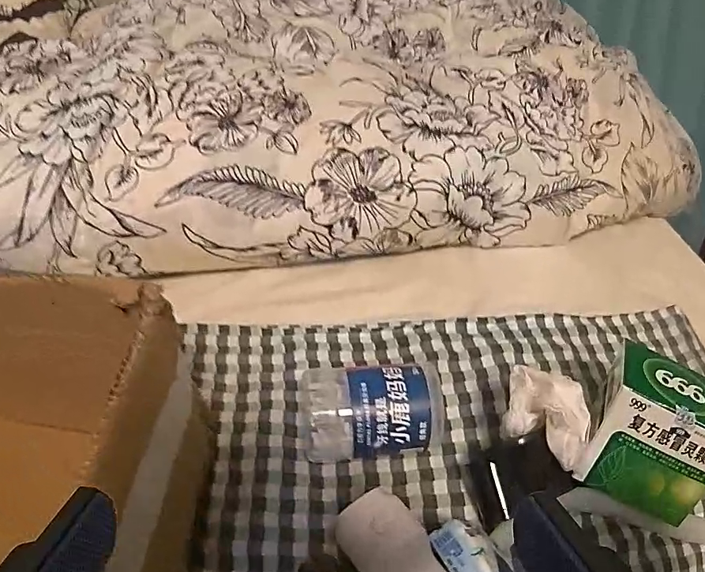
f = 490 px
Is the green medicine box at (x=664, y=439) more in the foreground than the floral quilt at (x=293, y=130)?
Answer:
Yes.
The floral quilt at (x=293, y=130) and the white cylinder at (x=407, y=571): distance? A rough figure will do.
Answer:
About 0.38 m.
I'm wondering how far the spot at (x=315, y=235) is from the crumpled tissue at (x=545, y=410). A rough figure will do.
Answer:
About 0.26 m.
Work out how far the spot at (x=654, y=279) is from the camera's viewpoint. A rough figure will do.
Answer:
About 0.49 m.
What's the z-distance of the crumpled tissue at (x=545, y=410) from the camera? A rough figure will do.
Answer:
About 0.27 m.
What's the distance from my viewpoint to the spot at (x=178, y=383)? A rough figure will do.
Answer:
About 0.23 m.
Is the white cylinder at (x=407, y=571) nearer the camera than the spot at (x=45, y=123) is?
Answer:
Yes.
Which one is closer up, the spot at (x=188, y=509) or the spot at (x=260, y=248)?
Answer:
The spot at (x=188, y=509).
